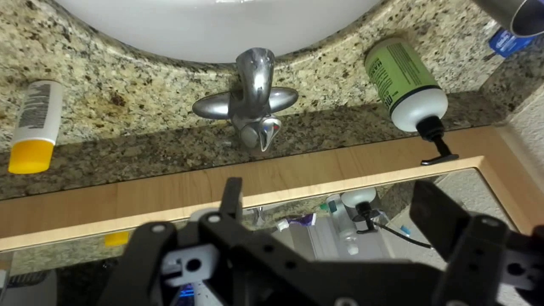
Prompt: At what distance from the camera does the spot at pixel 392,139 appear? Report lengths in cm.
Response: The spot at pixel 392,139 sits about 50.8 cm away.

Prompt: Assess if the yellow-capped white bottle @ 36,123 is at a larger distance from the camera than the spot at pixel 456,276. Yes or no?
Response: Yes.

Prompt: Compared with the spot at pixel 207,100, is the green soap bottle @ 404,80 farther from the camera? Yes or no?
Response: No.

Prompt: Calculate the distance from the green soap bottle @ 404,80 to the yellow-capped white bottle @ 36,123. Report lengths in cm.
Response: They're about 42.8 cm apart.

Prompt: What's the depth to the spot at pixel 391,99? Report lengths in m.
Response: I'd say 0.397 m.

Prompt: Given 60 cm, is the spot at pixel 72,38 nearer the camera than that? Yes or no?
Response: Yes.

